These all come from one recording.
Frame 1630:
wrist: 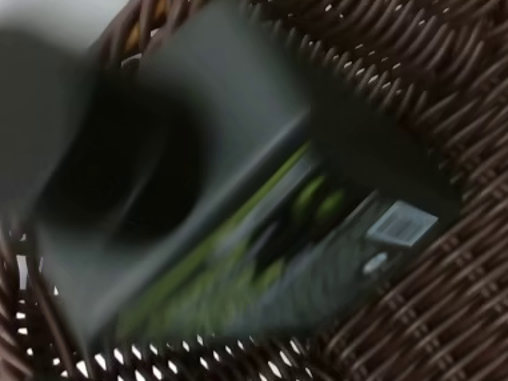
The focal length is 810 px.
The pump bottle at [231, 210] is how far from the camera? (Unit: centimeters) Approx. 14.0 cm
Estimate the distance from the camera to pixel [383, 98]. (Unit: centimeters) Approx. 22.1 cm
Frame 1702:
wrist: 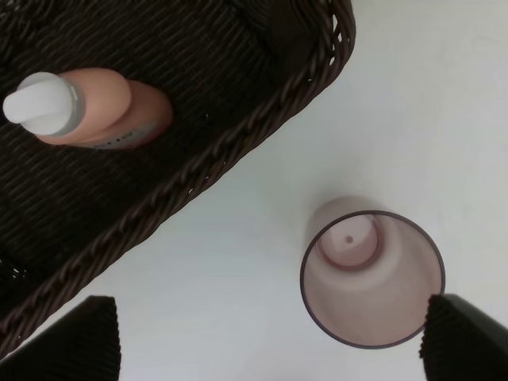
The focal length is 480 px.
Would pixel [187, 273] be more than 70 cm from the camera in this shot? No
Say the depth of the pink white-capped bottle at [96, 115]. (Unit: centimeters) Approx. 22.8 cm
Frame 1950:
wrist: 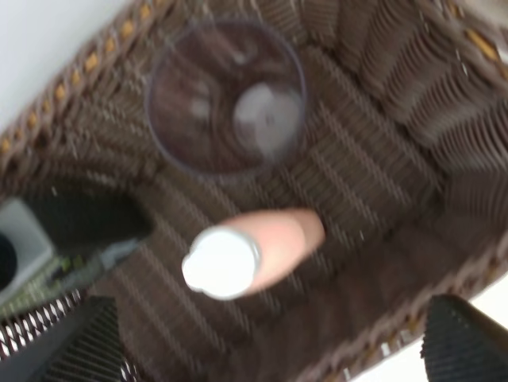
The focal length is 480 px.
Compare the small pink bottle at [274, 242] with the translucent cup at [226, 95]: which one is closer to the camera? The small pink bottle
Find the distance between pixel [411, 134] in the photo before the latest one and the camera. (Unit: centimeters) Approx. 32.1 cm
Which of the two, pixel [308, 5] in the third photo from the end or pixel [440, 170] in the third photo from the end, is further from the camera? Pixel [440, 170] in the third photo from the end
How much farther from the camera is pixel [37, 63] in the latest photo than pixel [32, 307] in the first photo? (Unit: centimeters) 10.1 cm
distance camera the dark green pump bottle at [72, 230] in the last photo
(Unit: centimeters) Approx. 23.0 cm
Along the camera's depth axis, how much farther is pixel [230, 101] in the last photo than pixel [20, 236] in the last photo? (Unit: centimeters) Approx. 7.9 cm
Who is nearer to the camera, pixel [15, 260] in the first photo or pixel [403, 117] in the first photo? Pixel [15, 260] in the first photo
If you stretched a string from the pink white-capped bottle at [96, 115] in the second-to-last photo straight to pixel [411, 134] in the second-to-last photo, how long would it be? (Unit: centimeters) Approx. 20.1 cm
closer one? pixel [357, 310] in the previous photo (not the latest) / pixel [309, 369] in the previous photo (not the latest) Pixel [357, 310] in the previous photo (not the latest)
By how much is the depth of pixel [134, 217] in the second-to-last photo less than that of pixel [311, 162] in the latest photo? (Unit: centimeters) 5.2 cm
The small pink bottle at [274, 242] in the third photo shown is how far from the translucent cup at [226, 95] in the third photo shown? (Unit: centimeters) Approx. 11.8 cm
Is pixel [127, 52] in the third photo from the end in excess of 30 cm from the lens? No
